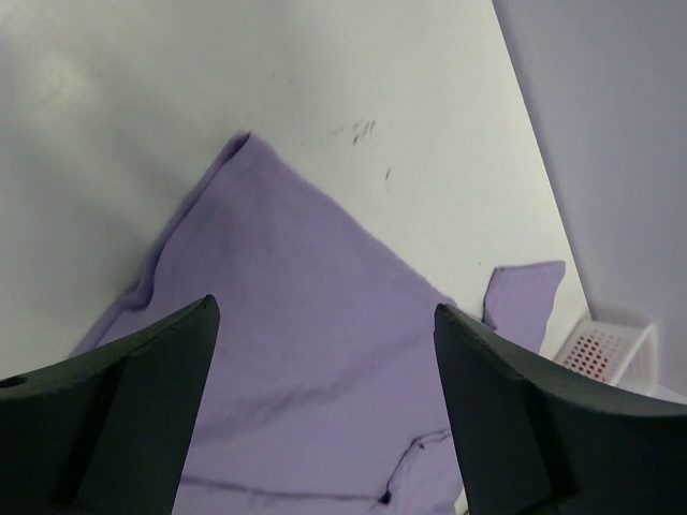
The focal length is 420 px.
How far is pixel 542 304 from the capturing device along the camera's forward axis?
63.8cm

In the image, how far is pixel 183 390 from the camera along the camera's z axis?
11.7 cm

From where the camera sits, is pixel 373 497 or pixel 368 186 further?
pixel 373 497

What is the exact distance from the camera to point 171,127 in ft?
0.805

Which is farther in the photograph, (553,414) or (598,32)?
(598,32)

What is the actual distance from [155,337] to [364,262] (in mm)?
283

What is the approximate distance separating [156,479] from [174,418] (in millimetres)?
15

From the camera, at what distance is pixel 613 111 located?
388 mm

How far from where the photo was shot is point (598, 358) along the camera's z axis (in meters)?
0.694

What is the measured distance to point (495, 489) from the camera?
90 millimetres

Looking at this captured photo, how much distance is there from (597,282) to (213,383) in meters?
0.636

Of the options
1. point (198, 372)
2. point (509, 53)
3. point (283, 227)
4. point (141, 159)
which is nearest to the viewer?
point (198, 372)

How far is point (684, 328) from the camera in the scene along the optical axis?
63.3 cm

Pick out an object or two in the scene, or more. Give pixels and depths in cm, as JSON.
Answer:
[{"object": "basket", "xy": [608, 352], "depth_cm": 69.1}]

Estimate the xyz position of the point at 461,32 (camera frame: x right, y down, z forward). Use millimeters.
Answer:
(102, -194, 355)

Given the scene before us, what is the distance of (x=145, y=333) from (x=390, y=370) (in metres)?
0.378

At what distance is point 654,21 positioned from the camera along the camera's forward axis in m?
0.303

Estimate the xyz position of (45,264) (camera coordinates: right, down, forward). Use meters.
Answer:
(-0.164, 0.002, 0.230)
